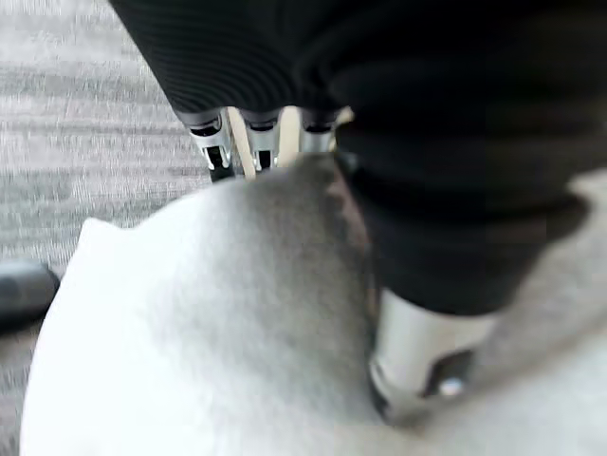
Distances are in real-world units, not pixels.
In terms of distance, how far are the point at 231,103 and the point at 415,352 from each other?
86 millimetres

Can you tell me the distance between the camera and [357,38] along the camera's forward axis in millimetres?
50

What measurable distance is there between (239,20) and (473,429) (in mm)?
137

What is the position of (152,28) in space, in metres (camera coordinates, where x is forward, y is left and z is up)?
(0.062, 0.033, 0.046)

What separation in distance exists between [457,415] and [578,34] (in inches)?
4.41

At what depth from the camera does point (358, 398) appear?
106 millimetres

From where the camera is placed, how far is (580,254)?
3.84 inches

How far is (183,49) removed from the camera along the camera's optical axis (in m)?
0.067

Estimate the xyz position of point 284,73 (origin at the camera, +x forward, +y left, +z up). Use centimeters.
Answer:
(7.2, 0.6, 4.1)

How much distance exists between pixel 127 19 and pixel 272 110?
3.9cm

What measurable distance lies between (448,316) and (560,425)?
0.207 ft

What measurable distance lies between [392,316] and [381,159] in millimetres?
39

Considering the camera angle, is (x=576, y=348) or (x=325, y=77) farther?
(x=576, y=348)

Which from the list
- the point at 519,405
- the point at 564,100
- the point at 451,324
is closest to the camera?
the point at 564,100

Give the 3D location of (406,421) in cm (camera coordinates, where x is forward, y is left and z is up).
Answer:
(10.6, -3.5, -6.3)

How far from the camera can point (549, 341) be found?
0.103 metres

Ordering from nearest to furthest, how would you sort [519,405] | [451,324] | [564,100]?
[564,100]
[451,324]
[519,405]

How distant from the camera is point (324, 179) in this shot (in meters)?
0.118

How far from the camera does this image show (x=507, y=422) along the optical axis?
10.0cm

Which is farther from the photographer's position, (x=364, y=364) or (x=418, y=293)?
(x=364, y=364)

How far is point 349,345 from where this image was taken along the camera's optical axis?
4.29 inches

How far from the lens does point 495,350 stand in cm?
10.6

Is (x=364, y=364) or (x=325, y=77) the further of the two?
(x=364, y=364)
